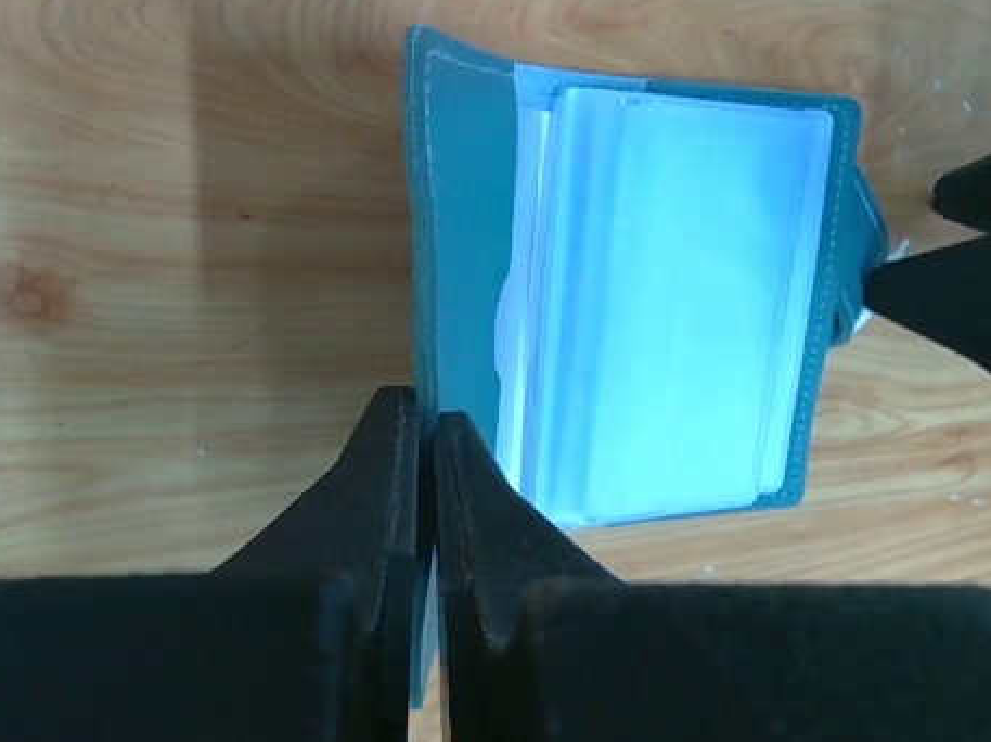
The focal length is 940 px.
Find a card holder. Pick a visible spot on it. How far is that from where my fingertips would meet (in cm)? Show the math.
Where the fingertips would meet: at (434, 427), depth ≈ 14.9 cm
Card holder: at (649, 231), depth ≈ 20.5 cm
Forward = object depth - fingertip depth = 20.5 - 14.9 = 5.6 cm
Right of the fingertips ≈ 4.7 cm
Down from the fingertips ≈ -3.6 cm
Distance = √(forward² + right² + down²) = √(5.6² + 4.7² + (-3.6)²) = 8.1 cm
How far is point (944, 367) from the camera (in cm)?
26.6
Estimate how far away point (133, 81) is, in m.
0.166
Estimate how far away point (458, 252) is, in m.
0.165
